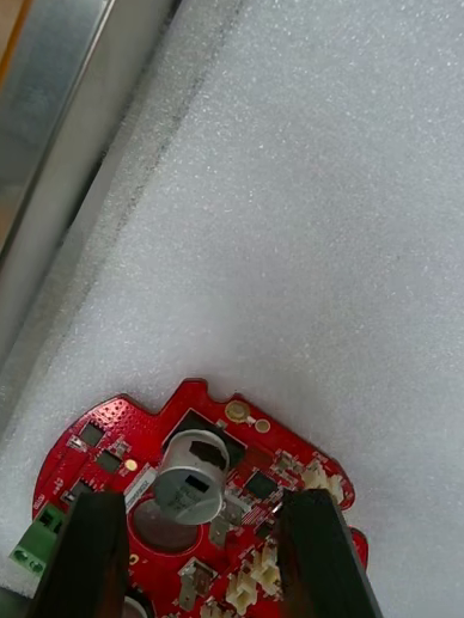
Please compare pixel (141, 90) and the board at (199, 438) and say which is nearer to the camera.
Between pixel (141, 90) and the board at (199, 438), the lens is nearest to pixel (141, 90).
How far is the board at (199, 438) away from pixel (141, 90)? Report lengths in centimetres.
A straight line from the board at (199, 438) to pixel (141, 90) would be 7.8 cm long.
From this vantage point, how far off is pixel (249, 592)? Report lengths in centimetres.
The camera sees pixel (249, 592) at a depth of 12.4 cm.
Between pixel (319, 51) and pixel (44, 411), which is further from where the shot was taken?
In terms of distance to the camera, between pixel (44, 411) and pixel (319, 51) the larger belongs to pixel (44, 411).
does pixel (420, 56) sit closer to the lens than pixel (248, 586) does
yes
